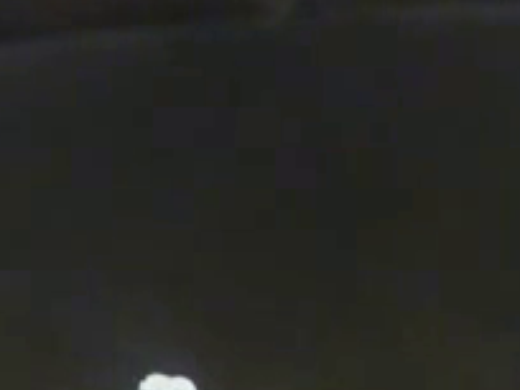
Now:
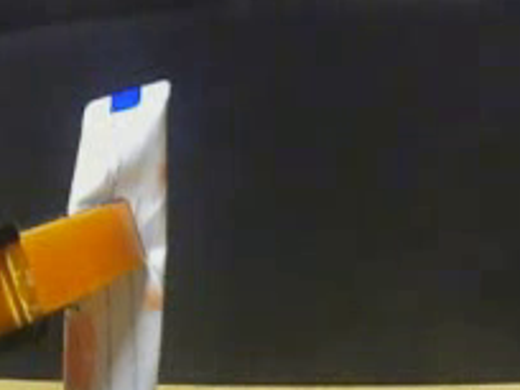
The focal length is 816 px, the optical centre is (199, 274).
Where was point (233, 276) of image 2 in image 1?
[262, 345]
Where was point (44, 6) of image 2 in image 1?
[32, 14]
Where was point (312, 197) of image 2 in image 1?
[361, 254]
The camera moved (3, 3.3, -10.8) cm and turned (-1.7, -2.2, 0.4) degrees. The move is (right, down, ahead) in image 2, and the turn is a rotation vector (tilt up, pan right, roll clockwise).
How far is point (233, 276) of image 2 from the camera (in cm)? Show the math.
In image 1: (262, 345)
Lens distortion: too large to triangulate
Depth by eye ≈ 60.0 cm
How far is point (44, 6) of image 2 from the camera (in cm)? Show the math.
In image 1: (32, 14)
Lens distortion: too large to triangulate
Depth by eye ≈ 55.2 cm
